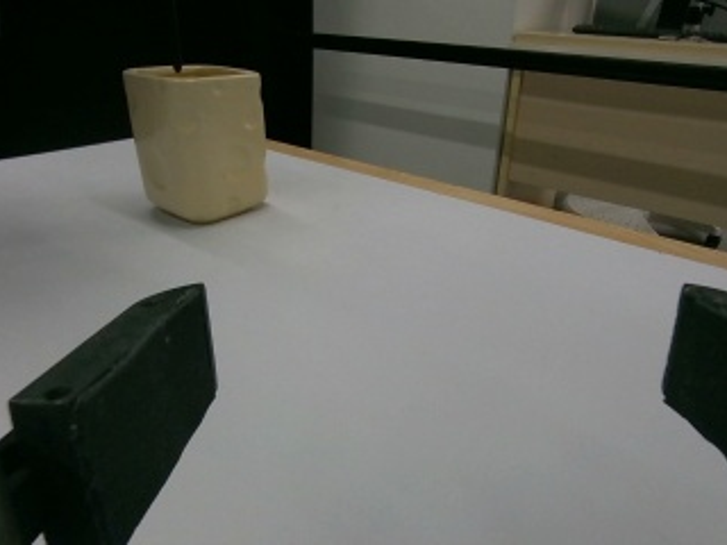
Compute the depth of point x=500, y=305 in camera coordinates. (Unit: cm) Approximately 29.7 cm
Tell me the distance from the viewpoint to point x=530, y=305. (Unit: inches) Approximately 11.7 in
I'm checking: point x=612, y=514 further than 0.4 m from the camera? No
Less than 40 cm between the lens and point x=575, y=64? No
